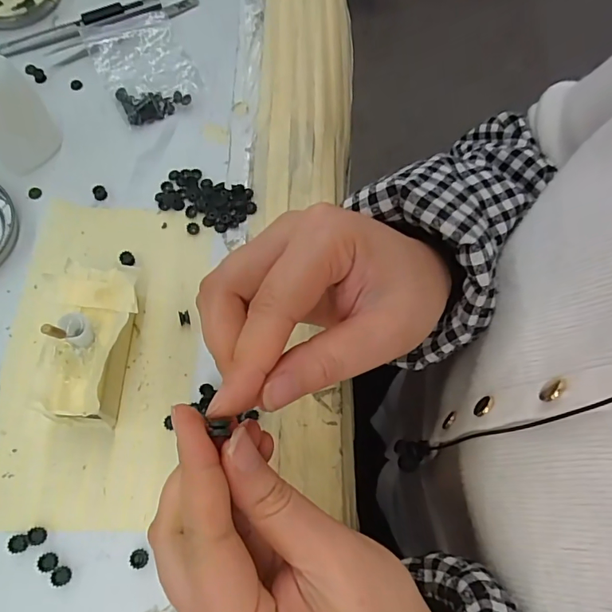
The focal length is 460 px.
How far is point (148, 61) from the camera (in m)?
0.331
